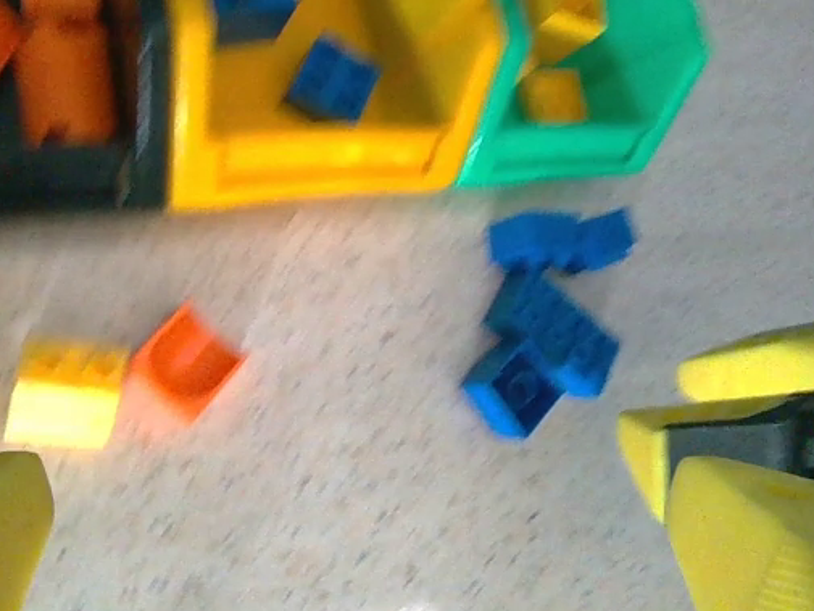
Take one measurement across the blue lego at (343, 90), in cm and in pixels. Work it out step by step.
True size ≈ 3.0 cm
Edge pixels: (302, 68), (366, 102)
Apparent size = √((366 − 302)² + (102 − 68)²) = 72 px
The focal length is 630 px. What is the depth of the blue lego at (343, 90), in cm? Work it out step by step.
Distance from the camera = focal length × true size ÷ apparent size = 630 × 3.0 ÷ 72 = 26.2 cm
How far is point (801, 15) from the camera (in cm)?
47.7
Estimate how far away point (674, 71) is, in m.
0.293
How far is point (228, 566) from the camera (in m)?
0.232
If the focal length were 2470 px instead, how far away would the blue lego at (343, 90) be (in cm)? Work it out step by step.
Distance from the camera = focal length × true size ÷ apparent size = 2470 × 3.0 ÷ 72 = 102.9 cm
